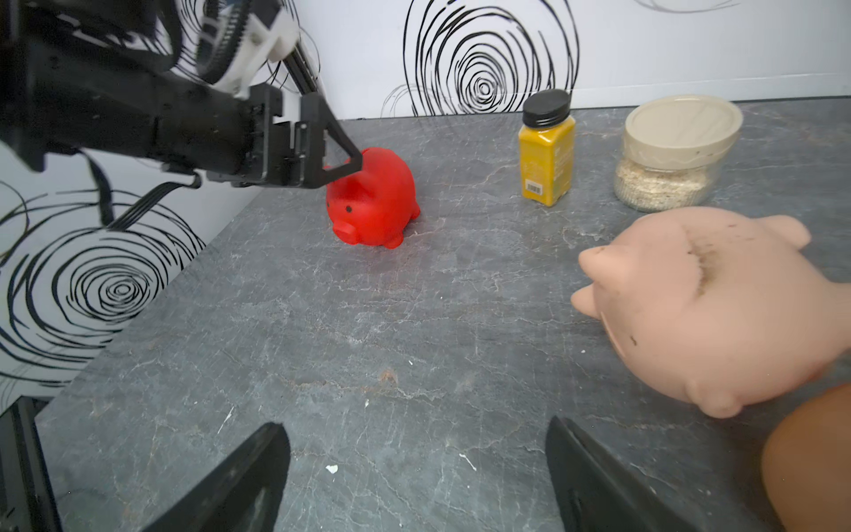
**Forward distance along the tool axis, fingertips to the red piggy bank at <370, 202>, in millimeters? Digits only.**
260

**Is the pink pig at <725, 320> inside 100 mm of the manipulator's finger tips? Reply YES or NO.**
NO

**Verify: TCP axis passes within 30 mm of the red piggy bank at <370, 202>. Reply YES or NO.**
NO

